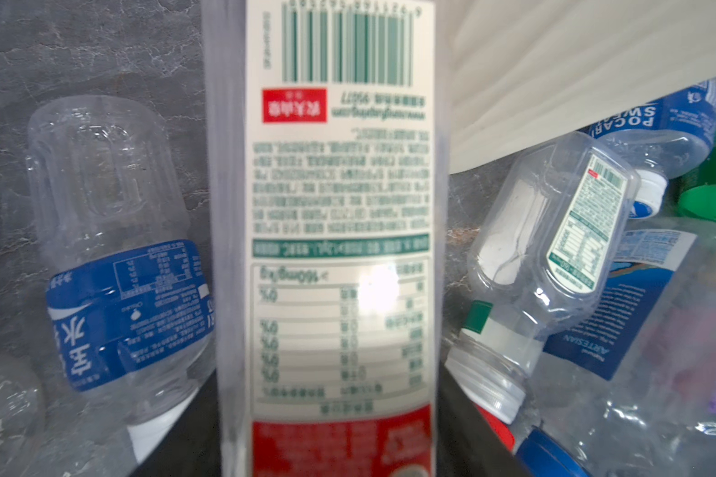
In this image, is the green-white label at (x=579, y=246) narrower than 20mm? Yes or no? No
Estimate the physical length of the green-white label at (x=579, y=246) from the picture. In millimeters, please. 77mm
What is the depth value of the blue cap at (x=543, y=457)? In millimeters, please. 167mm
